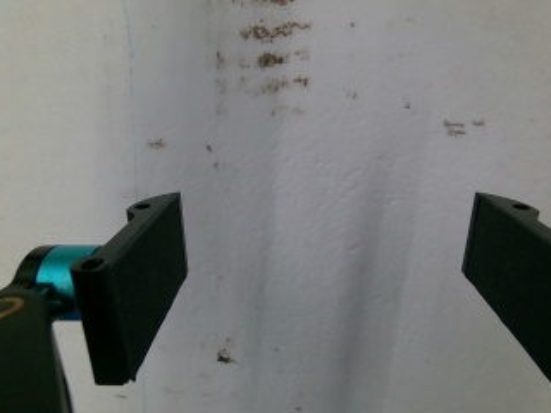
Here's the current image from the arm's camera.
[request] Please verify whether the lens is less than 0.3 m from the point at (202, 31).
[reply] Yes
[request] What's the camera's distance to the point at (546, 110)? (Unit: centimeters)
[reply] Its depth is about 14.5 cm.
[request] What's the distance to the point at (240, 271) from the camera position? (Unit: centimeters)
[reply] 17.0 cm, roughly.
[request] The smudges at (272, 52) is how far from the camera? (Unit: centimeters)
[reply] Looks like 15.5 cm.
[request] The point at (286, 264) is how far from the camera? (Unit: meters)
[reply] Around 0.167 m.
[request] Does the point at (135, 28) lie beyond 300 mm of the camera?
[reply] No
